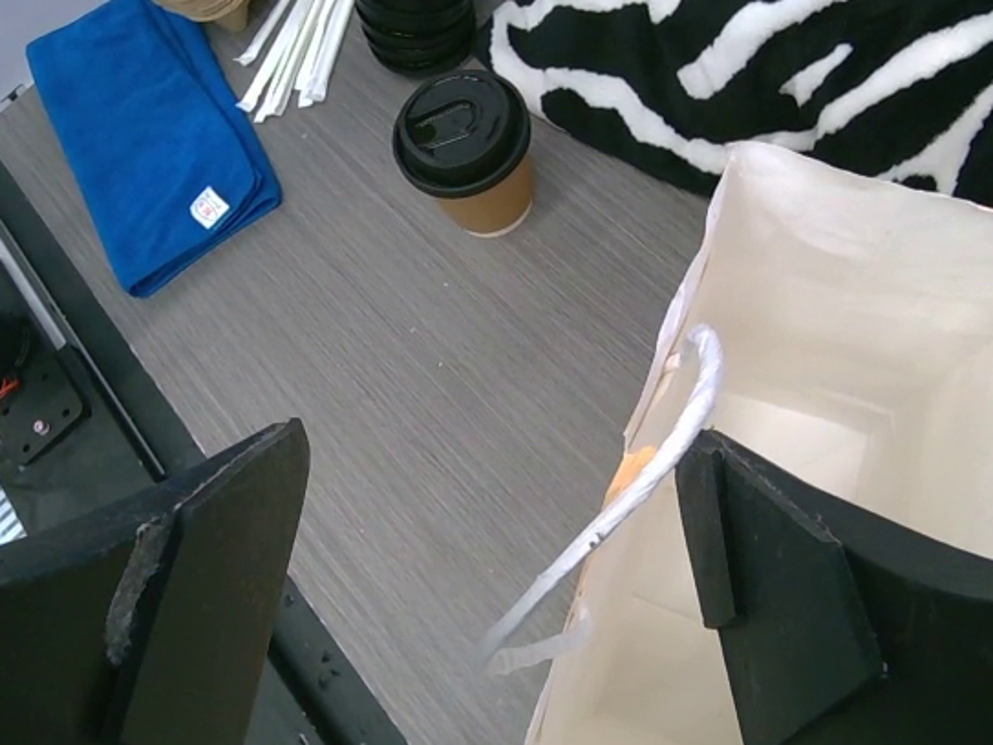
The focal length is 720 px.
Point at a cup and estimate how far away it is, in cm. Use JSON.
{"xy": [463, 125], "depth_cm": 43.6}
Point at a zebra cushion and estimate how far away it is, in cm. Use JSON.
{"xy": [907, 52], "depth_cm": 33.5}
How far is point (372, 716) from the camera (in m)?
0.454
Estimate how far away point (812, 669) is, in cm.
8.9
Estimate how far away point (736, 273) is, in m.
0.255
